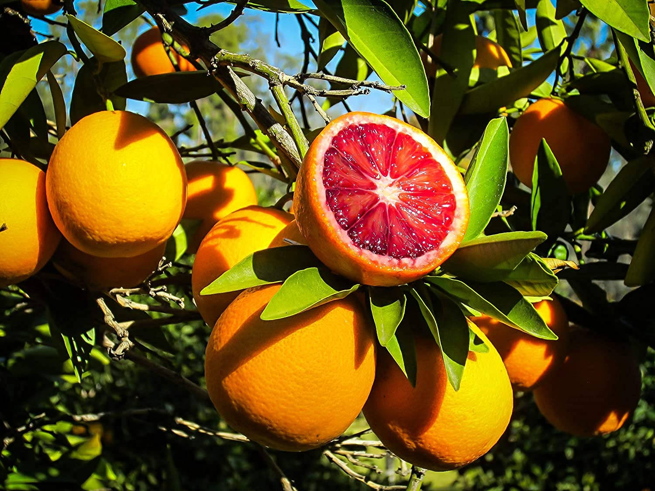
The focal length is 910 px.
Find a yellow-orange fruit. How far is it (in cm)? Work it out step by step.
Pixel: (290, 370)
Edges: (205, 371), (374, 369)
Size in the image = √((374 - 205)² + (371 - 369)²) = 169 px
True size ≈ 7.0 cm
Depth = focal length · true size / size in the image = 910 · 7.0 / 169 = 37.7 cm
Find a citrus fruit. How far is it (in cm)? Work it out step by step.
Pixel: (380, 200)
Edges: (314, 140), (445, 259)
Size in the image = √((445 - 314)² + (259 - 140)²) = 177 px
True size ≈ 7.5 cm
Depth = focal length · true size / size in the image = 910 · 7.5 / 177 = 38.6 cm
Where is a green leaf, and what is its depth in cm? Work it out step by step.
Pixel: (496, 303)
Edges: (426, 276), (556, 336)
Size in the image = √((556 - 426)² + (336 - 276)²) = 143 px
True size ≈ 6.1 cm
Depth = focal length · true size / size in the image = 910 · 6.1 / 143 = 38.8 cm
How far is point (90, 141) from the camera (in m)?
0.420
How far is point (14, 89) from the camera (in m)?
0.424
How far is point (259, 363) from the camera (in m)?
0.376
